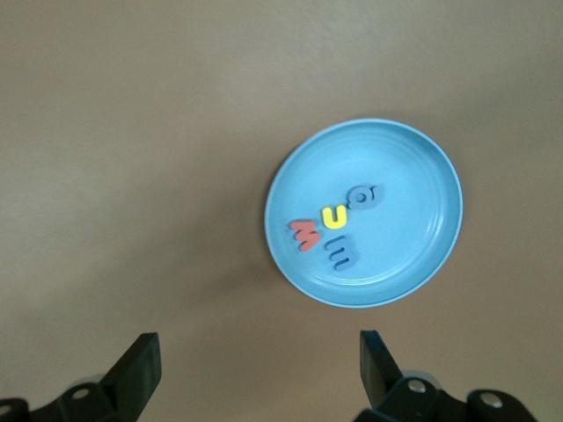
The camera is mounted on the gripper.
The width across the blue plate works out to 20 centimetres.
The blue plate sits 35 centimetres from the camera.
